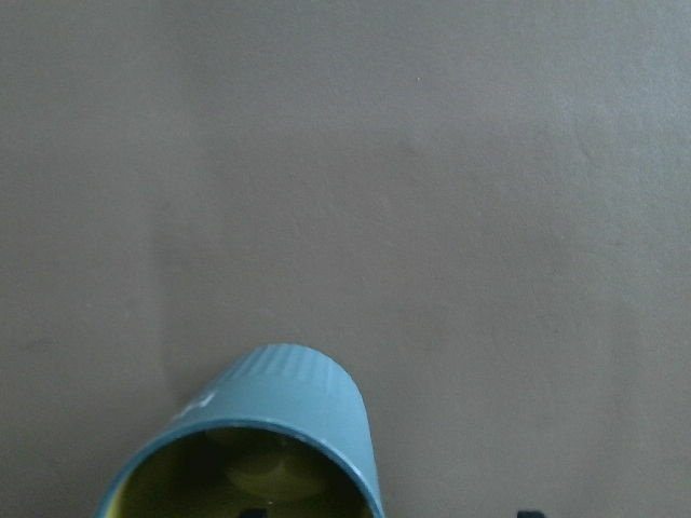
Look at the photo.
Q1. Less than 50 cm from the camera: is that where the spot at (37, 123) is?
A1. Yes.

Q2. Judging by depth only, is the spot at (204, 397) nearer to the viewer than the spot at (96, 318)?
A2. Yes.

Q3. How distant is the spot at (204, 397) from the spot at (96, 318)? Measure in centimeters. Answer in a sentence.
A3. The actual distance between the spot at (96, 318) and the spot at (204, 397) is close to 9.5 cm.

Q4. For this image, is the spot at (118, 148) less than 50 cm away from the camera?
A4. Yes.

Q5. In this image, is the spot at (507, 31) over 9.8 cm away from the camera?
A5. Yes.

